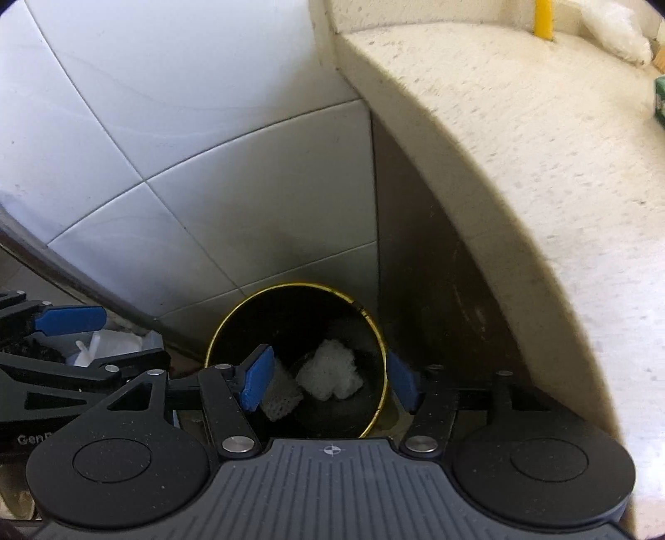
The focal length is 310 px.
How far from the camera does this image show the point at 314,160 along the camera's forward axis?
0.992 ft

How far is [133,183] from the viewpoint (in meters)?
0.250

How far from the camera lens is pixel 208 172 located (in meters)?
0.276

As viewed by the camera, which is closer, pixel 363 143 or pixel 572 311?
pixel 572 311

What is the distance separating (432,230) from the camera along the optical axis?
22.5 centimetres

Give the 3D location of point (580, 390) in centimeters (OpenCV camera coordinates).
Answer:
(7.8, 3.4, 7.0)

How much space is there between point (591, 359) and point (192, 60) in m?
0.286

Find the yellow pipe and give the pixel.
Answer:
(545,18)

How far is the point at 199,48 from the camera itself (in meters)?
0.168

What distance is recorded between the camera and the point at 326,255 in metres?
0.461

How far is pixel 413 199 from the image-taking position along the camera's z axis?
0.239m

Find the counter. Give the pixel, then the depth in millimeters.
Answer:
[519,145], 101 millimeters

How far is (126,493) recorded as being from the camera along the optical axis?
0.036 metres

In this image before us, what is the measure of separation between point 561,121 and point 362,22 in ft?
0.525

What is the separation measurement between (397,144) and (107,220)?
0.305 metres

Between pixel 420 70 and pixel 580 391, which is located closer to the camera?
pixel 580 391

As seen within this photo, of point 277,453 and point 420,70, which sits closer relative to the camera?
point 277,453

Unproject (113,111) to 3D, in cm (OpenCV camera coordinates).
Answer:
(-18.1, -14.1, 18.0)

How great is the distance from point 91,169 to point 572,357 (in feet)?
1.176
